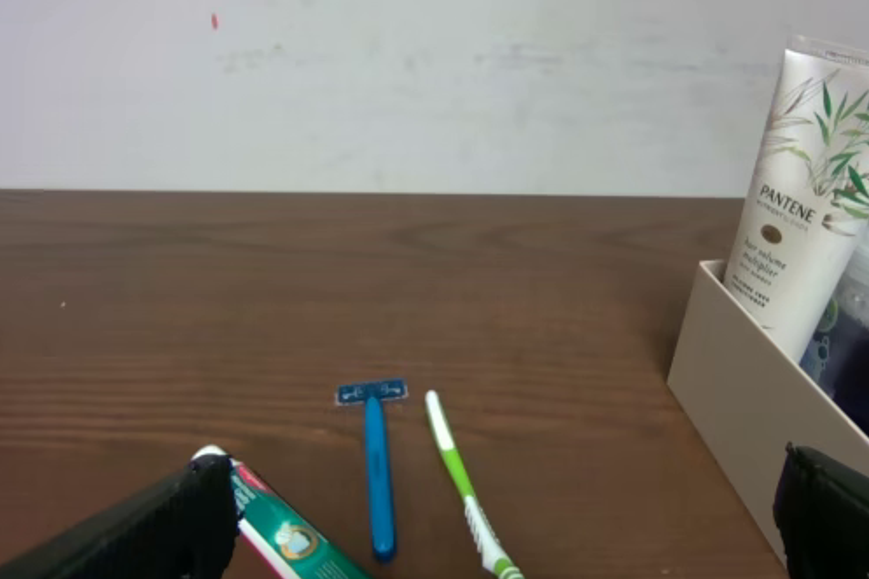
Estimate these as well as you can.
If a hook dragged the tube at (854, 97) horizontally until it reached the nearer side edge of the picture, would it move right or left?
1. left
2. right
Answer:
2
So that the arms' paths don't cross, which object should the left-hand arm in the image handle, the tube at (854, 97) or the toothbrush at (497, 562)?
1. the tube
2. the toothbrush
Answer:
2
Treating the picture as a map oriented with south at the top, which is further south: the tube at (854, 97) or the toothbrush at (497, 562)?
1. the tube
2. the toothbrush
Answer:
1
